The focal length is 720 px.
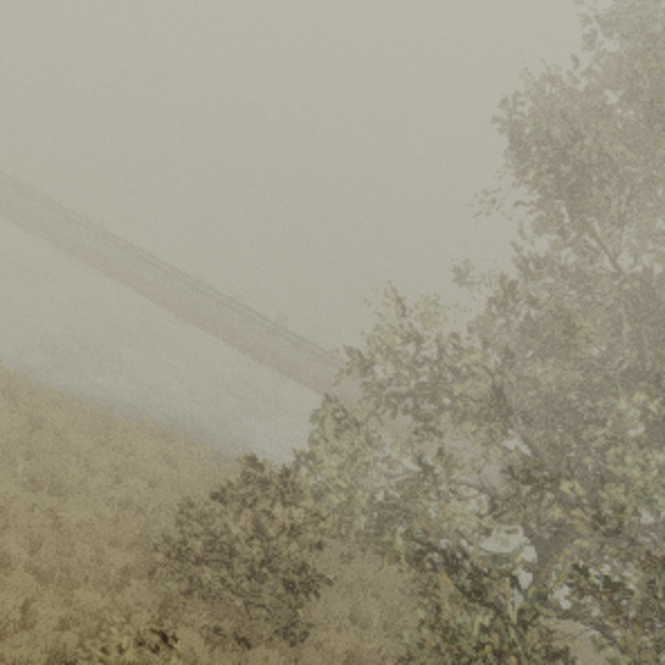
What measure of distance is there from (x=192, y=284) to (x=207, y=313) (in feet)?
8.21

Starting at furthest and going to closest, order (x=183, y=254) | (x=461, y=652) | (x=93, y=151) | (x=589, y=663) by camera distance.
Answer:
1. (x=93, y=151)
2. (x=183, y=254)
3. (x=589, y=663)
4. (x=461, y=652)

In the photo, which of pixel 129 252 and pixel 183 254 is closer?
pixel 129 252

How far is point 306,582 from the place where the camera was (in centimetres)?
1262

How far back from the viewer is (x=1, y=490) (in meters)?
12.9

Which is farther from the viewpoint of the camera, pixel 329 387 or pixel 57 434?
pixel 329 387

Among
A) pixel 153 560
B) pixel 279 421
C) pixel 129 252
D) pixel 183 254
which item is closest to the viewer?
pixel 153 560

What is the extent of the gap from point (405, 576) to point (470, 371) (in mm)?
6519

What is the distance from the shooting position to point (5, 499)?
1297 centimetres

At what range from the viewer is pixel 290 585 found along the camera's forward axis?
13.3 meters

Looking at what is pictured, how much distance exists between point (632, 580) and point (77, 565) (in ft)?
29.2

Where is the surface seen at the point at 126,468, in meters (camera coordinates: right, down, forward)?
(-4.76, 3.09, 16.04)

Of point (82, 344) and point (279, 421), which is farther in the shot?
point (279, 421)

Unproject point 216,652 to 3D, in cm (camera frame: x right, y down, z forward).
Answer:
(-199, 532, 1191)

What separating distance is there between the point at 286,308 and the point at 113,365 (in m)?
24.0

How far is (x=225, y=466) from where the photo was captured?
19223mm

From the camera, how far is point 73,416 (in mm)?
17138

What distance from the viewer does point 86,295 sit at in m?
28.1

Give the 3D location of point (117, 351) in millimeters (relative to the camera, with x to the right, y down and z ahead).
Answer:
(-7449, 649, 24020)

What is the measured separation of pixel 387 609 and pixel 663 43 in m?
12.6

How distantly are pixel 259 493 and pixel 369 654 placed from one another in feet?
13.4
